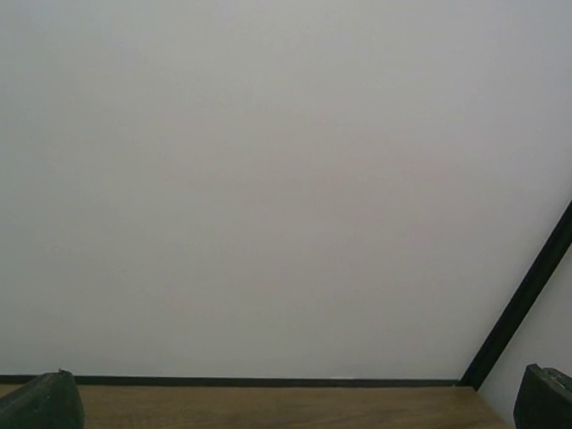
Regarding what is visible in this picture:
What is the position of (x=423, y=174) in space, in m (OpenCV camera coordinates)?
(0.203, -0.059, 0.694)

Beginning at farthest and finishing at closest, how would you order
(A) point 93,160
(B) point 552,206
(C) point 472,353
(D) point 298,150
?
1. (C) point 472,353
2. (B) point 552,206
3. (D) point 298,150
4. (A) point 93,160

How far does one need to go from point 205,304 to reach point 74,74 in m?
0.329

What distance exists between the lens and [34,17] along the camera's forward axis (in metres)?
0.433

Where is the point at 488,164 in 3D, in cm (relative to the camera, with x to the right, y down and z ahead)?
(31.9, -7.9, 73.6)

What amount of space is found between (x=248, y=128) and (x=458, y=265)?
0.471m

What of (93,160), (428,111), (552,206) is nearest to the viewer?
(93,160)

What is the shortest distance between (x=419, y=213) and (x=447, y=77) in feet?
0.672

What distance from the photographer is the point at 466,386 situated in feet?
3.201

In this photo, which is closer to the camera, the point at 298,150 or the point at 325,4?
the point at 325,4

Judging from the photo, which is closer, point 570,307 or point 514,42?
point 514,42

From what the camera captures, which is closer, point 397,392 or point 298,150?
point 298,150

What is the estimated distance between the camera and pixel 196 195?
570 mm

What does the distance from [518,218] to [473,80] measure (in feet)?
0.983

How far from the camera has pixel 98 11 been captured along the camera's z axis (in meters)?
0.450

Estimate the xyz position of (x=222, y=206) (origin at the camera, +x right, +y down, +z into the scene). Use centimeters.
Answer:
(-7.9, -0.9, 59.0)

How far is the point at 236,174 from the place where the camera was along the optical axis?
57.8 cm

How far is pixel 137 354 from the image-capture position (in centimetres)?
63.6

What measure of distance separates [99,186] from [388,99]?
1.213 ft

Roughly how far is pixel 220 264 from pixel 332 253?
0.168 meters

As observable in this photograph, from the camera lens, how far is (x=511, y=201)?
2.617 feet

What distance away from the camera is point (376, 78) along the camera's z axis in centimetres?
59.4

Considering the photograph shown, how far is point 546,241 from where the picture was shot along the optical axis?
0.887 m
